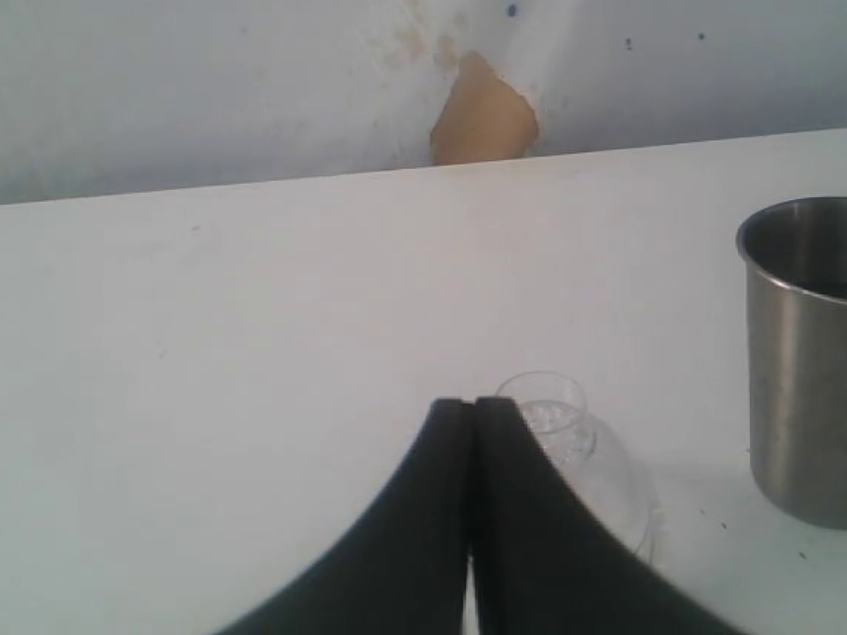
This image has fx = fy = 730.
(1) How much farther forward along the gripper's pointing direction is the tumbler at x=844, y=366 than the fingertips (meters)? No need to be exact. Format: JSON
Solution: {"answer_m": 0.14}
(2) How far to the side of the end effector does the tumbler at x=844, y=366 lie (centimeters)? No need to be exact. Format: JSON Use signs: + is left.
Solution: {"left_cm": -14}
